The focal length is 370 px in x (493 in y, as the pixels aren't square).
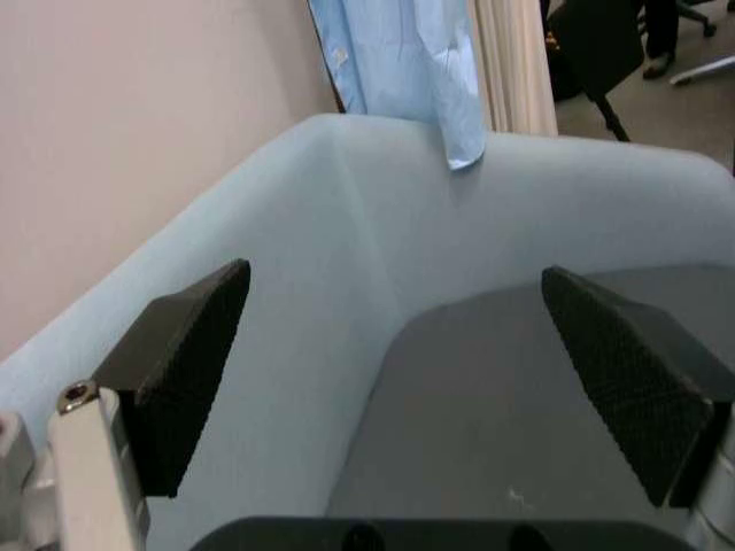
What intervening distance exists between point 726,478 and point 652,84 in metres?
2.71

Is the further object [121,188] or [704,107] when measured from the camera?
[704,107]

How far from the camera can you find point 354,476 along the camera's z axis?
597 mm

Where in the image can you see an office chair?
[597, 47]

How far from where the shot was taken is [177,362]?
0.09 metres

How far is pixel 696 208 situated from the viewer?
1.723ft

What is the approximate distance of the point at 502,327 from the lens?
667 mm

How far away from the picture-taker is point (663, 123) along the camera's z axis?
1861mm

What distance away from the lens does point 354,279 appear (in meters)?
0.71

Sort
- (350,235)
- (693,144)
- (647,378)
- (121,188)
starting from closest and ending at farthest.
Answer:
(647,378), (121,188), (350,235), (693,144)

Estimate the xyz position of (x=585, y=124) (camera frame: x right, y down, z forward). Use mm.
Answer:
(1202, -625, 2002)

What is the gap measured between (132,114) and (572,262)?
27.60 inches

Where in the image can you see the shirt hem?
(402,53)

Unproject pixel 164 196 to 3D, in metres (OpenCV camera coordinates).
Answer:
(-0.299, -0.092, 0.558)

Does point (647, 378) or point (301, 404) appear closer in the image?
point (647, 378)

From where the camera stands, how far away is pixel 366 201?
721 millimetres

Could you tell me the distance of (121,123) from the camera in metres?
0.50

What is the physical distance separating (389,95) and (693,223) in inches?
19.93

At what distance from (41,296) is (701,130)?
2.40 meters
